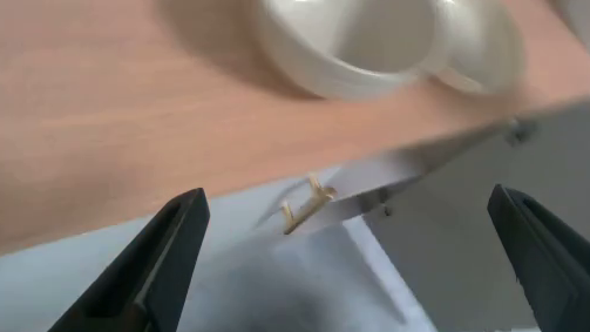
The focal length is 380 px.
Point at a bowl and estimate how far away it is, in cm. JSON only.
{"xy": [351, 47], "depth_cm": 32.3}
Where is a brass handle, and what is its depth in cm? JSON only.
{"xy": [325, 194], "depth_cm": 37.7}
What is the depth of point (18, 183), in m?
0.19
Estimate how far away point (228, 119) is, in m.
0.25
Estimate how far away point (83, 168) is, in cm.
20.4
